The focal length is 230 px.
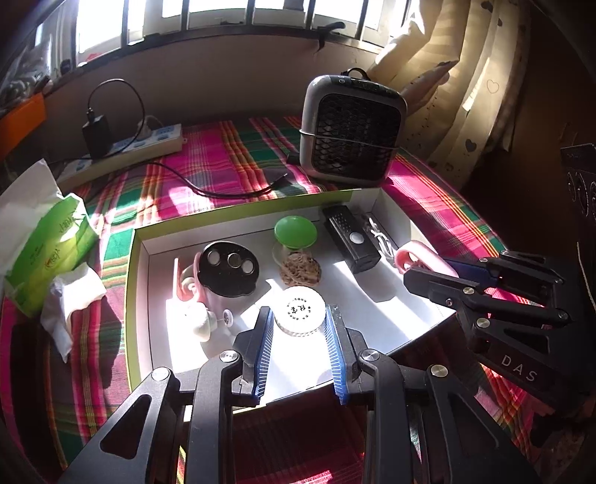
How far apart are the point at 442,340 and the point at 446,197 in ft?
0.846

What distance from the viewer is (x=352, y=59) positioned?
415mm

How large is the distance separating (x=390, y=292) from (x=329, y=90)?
20.7cm

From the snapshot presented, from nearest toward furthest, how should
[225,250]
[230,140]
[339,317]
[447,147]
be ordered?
[339,317], [225,250], [230,140], [447,147]

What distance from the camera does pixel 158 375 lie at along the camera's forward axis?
6.1cm

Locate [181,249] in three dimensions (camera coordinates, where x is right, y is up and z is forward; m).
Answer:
(-0.103, 0.003, 0.187)

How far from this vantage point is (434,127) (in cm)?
54.9

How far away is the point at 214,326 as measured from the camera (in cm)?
13.9

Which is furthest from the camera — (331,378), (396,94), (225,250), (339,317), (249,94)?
(249,94)

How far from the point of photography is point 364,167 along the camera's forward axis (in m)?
0.253

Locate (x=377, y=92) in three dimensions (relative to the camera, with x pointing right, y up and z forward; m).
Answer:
(0.084, 0.170, 0.189)

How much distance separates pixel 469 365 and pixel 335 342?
0.543 feet

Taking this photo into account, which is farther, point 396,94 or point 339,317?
point 396,94

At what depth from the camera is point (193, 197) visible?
23.3 cm

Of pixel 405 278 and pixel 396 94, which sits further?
pixel 396 94

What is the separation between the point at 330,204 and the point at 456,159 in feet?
2.585

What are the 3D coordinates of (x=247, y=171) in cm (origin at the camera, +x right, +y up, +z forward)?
(-6.3, 10.4, 27.5)

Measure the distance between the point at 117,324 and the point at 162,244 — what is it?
0.080 meters

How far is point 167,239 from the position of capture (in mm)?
174

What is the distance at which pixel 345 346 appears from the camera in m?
0.085

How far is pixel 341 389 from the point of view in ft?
0.223

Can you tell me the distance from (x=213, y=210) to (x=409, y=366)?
19.9 cm

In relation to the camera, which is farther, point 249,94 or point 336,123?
point 249,94
